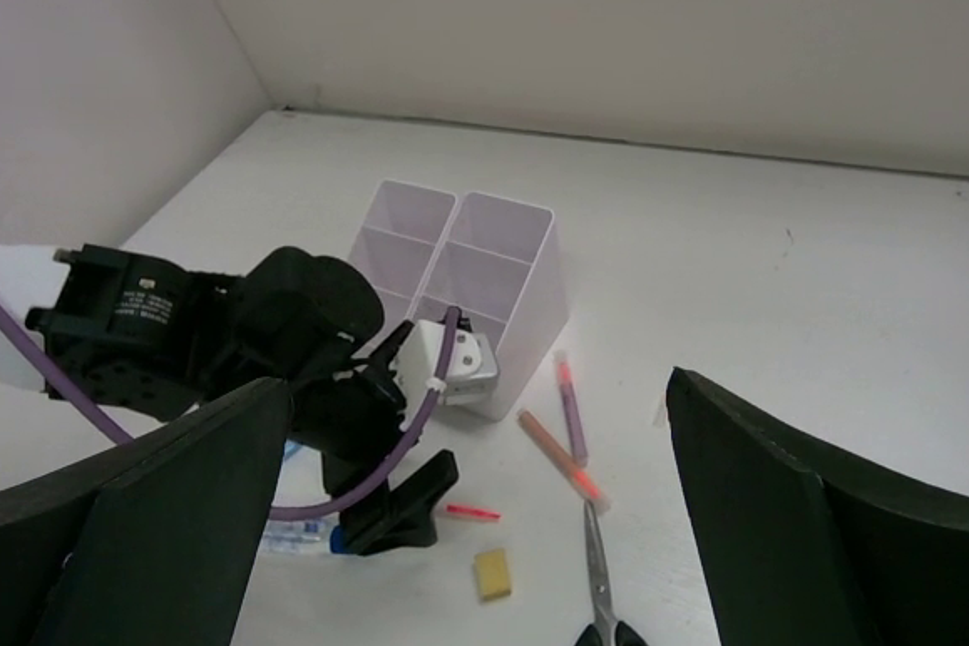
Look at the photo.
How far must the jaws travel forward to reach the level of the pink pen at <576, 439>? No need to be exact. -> 19cm along the approach axis.
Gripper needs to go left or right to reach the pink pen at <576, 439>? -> For the pink pen at <576, 439>, it's right.
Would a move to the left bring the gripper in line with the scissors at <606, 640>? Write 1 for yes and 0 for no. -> 0
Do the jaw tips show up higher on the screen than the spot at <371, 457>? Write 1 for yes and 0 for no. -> 1.
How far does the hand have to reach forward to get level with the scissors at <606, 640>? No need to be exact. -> Around 3cm to go.
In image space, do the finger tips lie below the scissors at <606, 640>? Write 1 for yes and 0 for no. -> 0.
